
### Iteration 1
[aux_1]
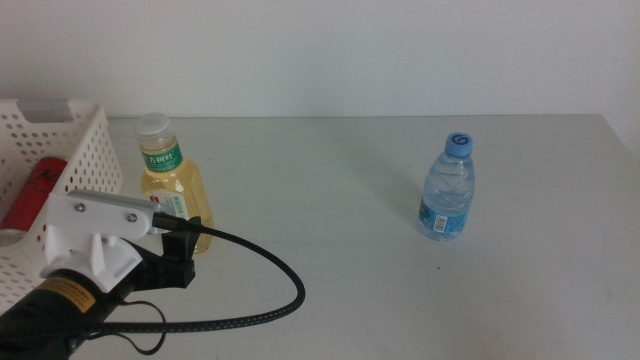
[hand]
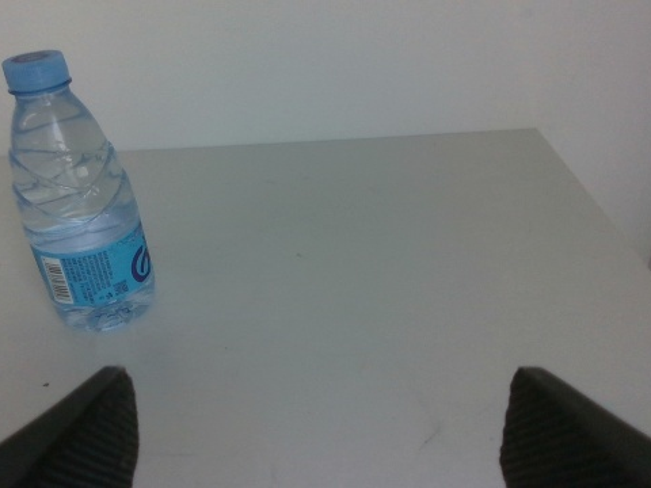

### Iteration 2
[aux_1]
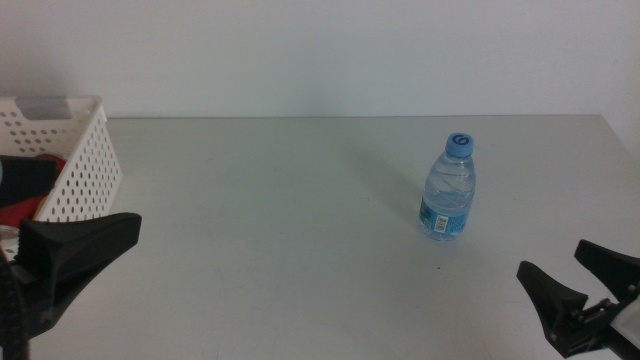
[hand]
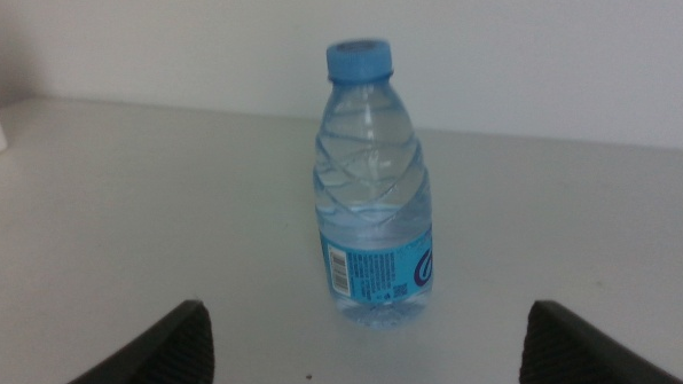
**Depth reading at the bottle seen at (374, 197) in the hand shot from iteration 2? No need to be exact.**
~10 in

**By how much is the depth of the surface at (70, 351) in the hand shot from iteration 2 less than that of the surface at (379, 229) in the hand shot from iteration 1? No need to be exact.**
7 in

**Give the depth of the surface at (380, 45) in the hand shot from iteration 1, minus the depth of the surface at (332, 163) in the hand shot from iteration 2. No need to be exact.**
13 in

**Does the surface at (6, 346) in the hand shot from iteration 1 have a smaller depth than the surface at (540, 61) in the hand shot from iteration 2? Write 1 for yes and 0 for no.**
1

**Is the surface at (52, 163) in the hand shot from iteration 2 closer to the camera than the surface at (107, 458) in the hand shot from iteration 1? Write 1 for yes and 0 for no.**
0

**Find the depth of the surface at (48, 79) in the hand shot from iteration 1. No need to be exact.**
~12 in

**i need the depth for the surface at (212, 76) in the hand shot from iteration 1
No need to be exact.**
~23 in

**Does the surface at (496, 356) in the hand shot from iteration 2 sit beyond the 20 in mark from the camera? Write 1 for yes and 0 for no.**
0

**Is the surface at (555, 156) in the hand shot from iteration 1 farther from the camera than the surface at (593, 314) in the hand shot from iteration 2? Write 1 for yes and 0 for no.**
1

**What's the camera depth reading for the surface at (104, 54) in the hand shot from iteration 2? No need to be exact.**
~26 in

